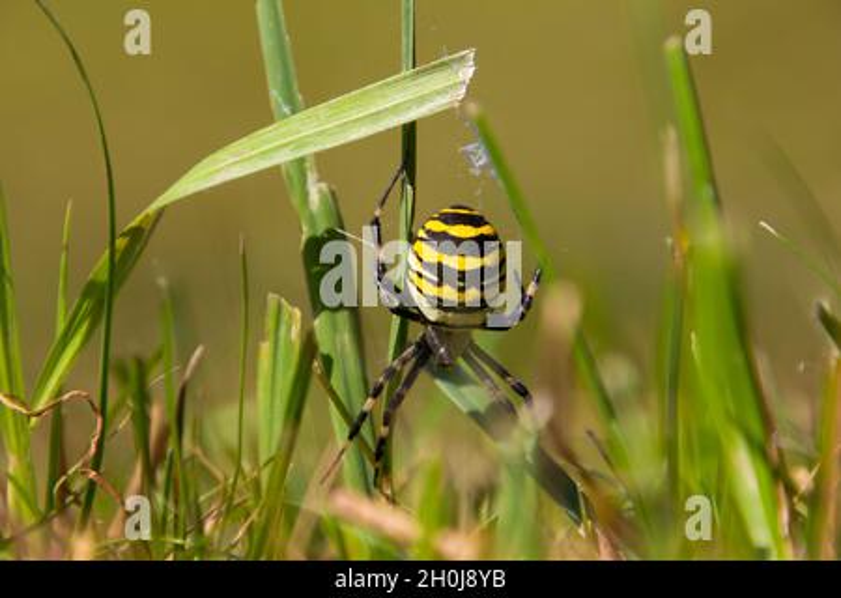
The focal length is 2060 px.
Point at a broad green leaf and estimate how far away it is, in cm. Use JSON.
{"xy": [255, 159], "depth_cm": 22.6}
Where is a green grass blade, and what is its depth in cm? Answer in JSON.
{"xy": [722, 333], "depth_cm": 19.6}
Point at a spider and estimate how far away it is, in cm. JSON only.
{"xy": [445, 309], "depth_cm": 25.0}
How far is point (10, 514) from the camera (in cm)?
22.5
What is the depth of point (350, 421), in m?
0.230
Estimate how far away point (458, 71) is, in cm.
22.6
